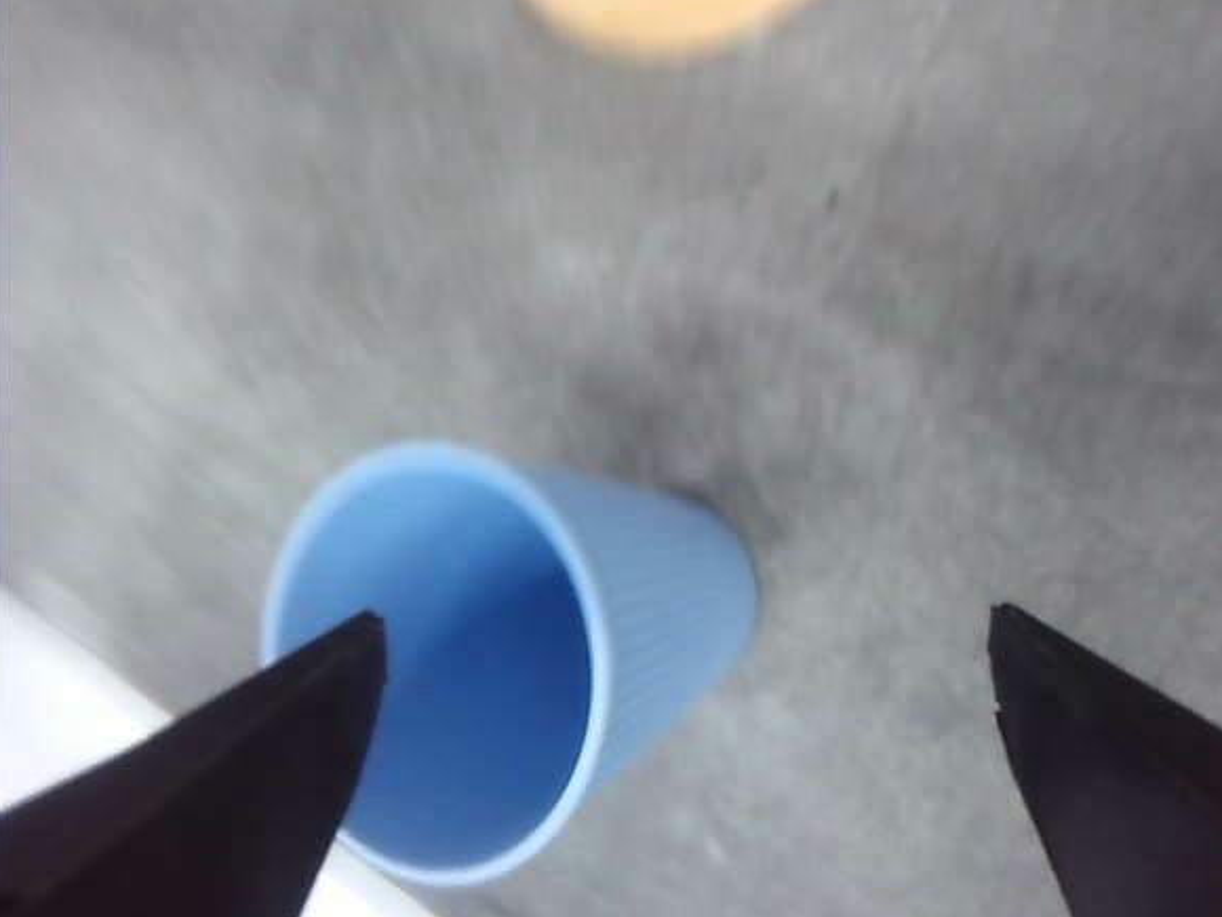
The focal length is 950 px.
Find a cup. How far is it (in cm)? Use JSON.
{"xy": [504, 650], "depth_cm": 25.8}
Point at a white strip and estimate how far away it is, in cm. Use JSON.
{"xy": [60, 745], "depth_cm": 39.5}
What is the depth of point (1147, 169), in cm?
23.3
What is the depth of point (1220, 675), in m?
0.22
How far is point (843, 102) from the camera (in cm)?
26.7
